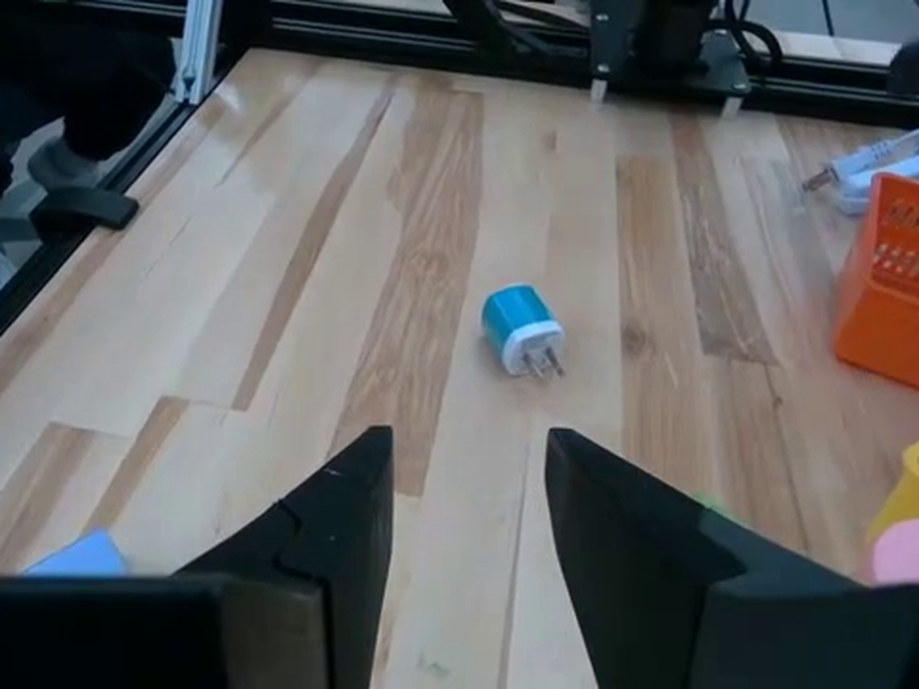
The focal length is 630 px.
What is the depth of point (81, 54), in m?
0.607
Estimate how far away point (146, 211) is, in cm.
39.2
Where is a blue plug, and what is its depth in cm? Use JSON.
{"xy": [521, 332], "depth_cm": 29.8}
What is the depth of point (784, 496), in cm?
27.7
